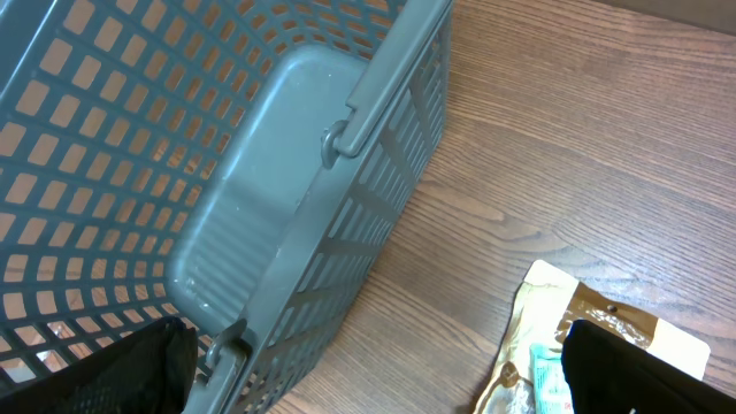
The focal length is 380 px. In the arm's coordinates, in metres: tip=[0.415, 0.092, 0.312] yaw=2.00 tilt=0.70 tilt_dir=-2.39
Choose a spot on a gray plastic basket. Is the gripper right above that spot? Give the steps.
Gray plastic basket: pixel (223, 124)
Spot straight below the gripper: (445, 298)
Error right in the image ≈ -0.246 m
Error up in the image ≈ 0.195 m
Image right, in the arm's axes = (cos(yaw), sin(yaw)) = (cos(2.00), sin(2.00)) = (-0.416, 0.909)
Image up, in the arm's axes = (-sin(yaw), cos(yaw)) = (-0.909, -0.416)
Move = error right × image right + error up × image up = -0.246 × (-0.416, 0.909) + 0.195 × (-0.909, -0.416) = (-0.075, -0.305) m
New position = tip + move = (0.415, 0.092) + (-0.075, -0.305) = (0.340, -0.213) m
Length of the move = √((-0.075)² + (-0.305)²) = 0.314 m
Lined up (within 0.02 m)? 0.314 ≥ 0.02, so no
